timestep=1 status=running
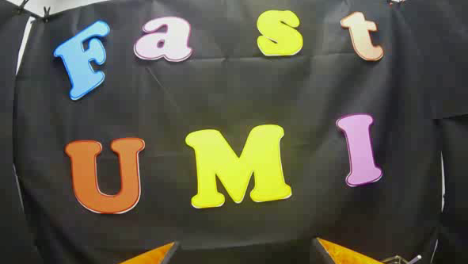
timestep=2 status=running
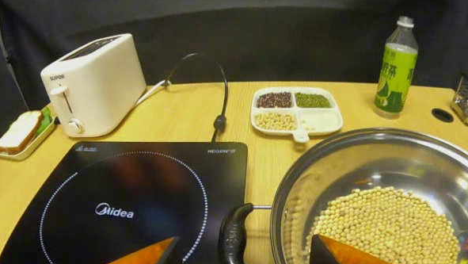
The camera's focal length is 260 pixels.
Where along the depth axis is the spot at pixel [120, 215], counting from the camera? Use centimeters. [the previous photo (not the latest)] 78.8 cm
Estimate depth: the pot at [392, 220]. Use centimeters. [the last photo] 22.7 cm
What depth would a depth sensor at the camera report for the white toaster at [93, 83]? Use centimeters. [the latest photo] 38.0 cm
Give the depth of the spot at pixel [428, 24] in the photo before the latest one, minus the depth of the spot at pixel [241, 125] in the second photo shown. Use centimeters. 36.0 cm
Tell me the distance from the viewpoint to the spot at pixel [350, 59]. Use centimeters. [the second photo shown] 59.4 cm
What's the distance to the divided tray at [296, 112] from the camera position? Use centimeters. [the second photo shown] 43.5 cm
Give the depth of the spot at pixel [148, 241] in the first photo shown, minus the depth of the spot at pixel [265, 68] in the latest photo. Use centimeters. 15.1 cm
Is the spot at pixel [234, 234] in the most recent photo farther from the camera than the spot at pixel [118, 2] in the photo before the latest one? No
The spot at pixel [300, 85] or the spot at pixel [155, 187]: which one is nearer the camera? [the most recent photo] The spot at pixel [155, 187]
